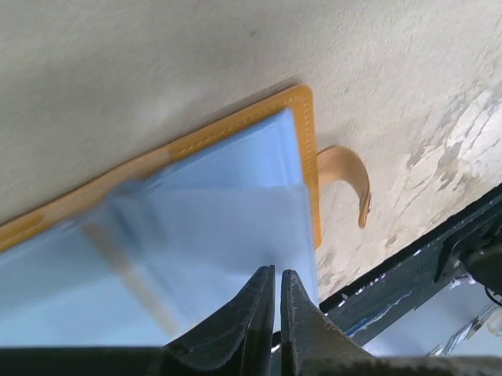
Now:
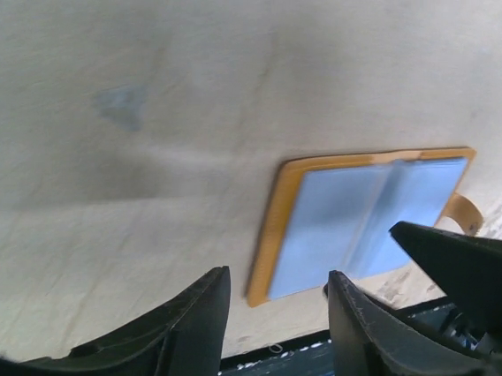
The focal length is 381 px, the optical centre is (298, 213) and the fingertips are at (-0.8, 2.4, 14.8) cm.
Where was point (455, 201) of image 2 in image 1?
[334, 158]
